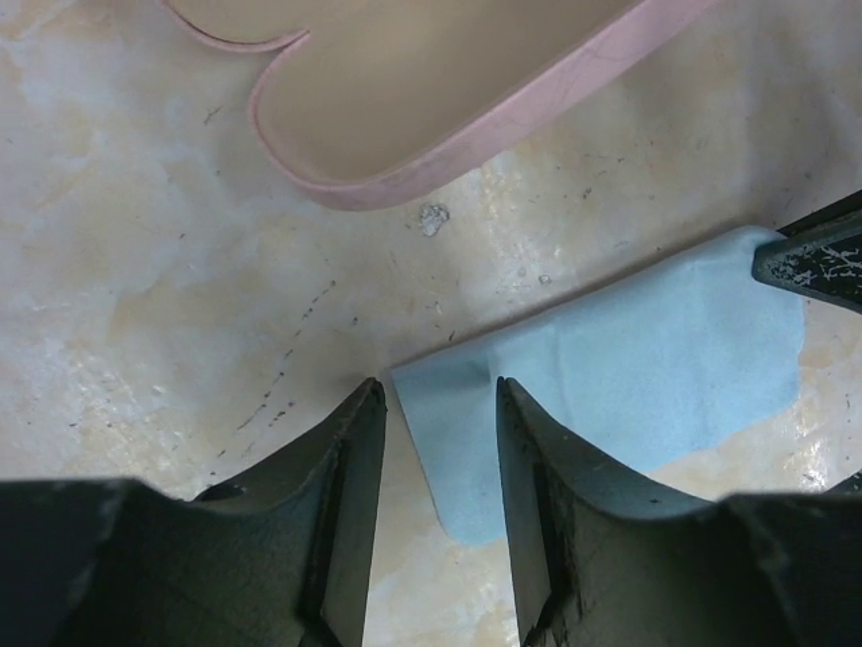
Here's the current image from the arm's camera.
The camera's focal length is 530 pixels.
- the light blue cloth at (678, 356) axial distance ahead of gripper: 2 centimeters
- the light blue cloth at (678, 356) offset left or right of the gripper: right by 8 centimeters
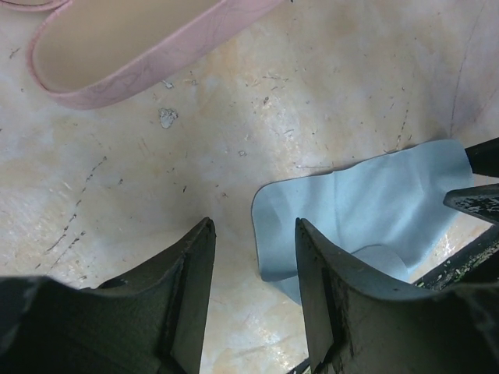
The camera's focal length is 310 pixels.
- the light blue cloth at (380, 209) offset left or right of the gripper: right by 7 centimeters
